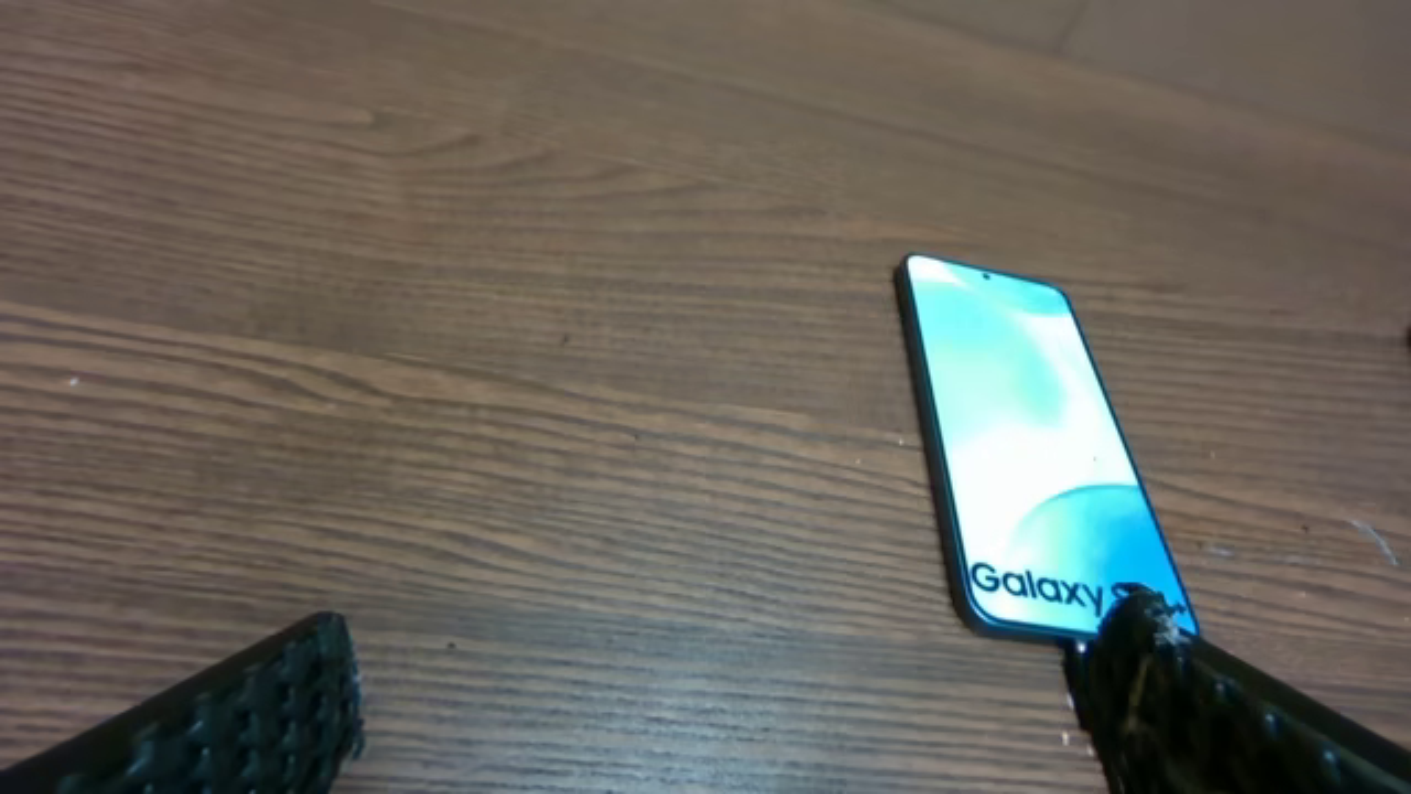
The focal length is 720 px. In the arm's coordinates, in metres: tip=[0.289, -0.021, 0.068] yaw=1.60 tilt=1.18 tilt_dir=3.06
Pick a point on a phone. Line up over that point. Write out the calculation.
Phone: at (1050, 530)
Where the gripper would land: (610, 786)
Gap right in the image ≈ 0.126 m
Gap up in the image ≈ 0.076 m
Image right, in the arm's axes = (cos(yaw), sin(yaw)) = (cos(1.60), sin(1.60)) = (-0.029, 1.000)
Image up, in the arm's axes = (-sin(yaw), cos(yaw)) = (-1.000, -0.029)
Move = gap right × image right + gap up × image up = 0.126 × (-0.029, 1.000) + 0.076 × (-1.000, -0.029) = (-0.080, 0.124) m
Goal = tip + move = (0.289, -0.021) + (-0.080, 0.124) = (0.209, 0.103) m
Length of the move = √((-0.080)² + 0.124²) = 0.148 m
Lined up before the move (within 0.02 m)? 0.148 ≥ 0.02, so no
